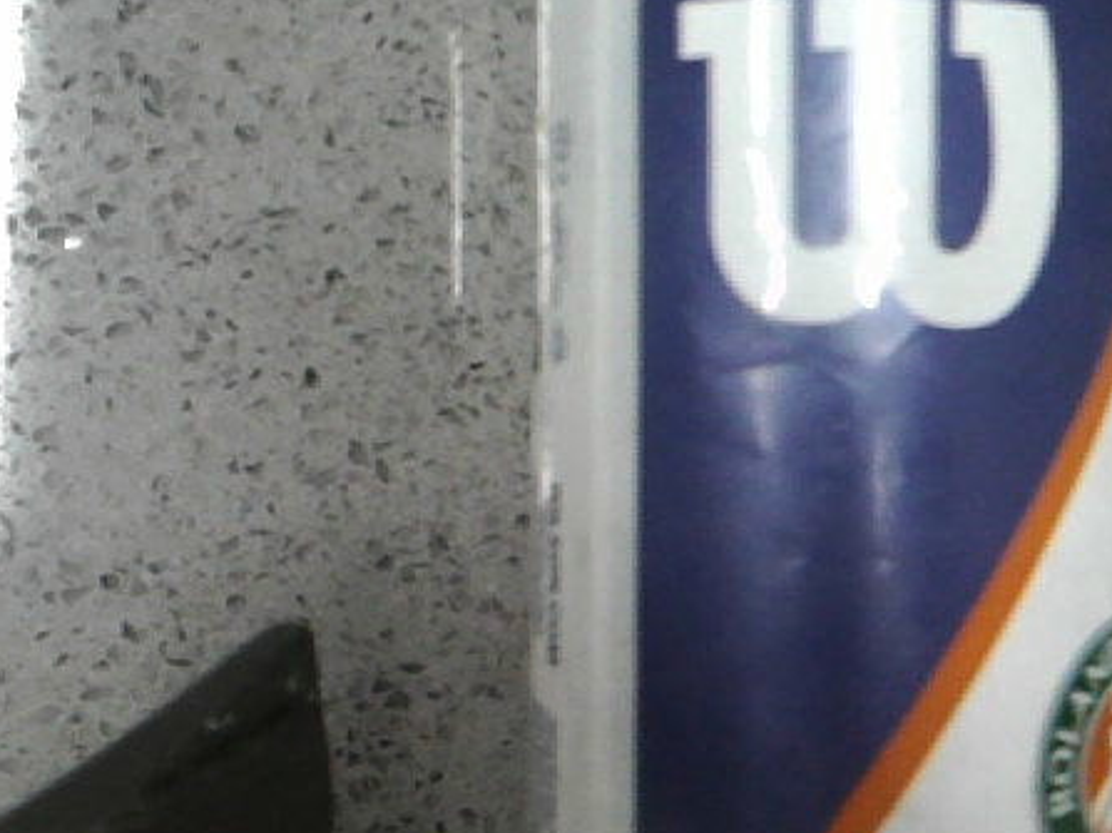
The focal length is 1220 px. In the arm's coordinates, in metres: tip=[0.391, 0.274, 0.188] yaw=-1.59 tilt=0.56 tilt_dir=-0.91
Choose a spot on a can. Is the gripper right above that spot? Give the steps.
Can: pixel (852, 33)
Going straight down, the gripper lands at: (749, 700)
Error right in the picture ≈ 0.004 m
Error up in the picture ≈ 0.059 m
Picture right, in the arm's axes = (cos(yaw), sin(yaw)) = (cos(-1.59), sin(-1.59)) = (-0.019, -1.000)
Picture up, in the arm's axes = (-sin(yaw), cos(yaw)) = (1.000, -0.019)
Move = error right * picture right + error up * picture up = 0.004 * (-0.019, -1.000) + 0.059 * (1.000, -0.019) = (0.059, -0.005) m
New position = tip + move = (0.391, 0.274) + (0.059, -0.005) = (0.450, 0.269) m
Length of the move = sqrt(0.059^2 + (-0.005)^2) = 0.059 m
Lined up (within 0.02 m)? 0.059 >= 0.02, so no
